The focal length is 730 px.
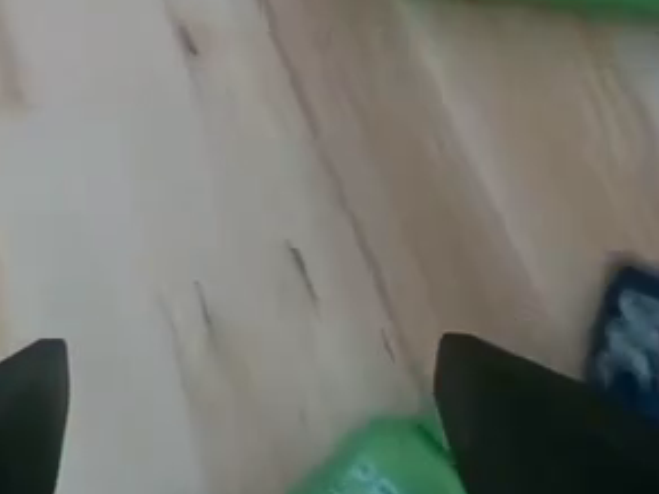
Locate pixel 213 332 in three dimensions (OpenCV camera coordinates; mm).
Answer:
(-30, 22, 185)

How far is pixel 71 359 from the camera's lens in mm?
185

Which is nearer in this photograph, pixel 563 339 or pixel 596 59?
pixel 563 339

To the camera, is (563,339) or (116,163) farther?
(116,163)

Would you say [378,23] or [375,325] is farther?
[378,23]

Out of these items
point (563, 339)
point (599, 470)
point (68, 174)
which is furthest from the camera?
point (68, 174)

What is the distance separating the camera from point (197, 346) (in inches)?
7.26

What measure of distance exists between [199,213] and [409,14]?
0.081 metres

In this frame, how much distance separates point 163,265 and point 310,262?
1.53 inches

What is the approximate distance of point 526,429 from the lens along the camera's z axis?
0.089 metres

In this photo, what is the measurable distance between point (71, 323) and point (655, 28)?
17.0 cm

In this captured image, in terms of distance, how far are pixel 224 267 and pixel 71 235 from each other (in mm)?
45

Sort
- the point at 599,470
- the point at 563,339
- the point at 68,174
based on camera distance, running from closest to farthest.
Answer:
the point at 599,470 < the point at 563,339 < the point at 68,174

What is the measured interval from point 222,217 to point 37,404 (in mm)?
114

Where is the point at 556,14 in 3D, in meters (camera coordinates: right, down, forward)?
(0.059, -0.062, 0.207)

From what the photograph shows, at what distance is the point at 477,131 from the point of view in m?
0.198

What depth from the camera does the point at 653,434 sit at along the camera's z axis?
0.081 metres

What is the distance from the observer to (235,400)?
0.590 feet

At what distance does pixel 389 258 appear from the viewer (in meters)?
0.189

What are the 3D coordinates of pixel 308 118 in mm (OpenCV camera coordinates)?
(-7, -35, 202)

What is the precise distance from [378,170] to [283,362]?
0.183 feet

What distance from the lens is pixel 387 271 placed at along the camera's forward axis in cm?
18.8

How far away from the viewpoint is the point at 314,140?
20.0cm
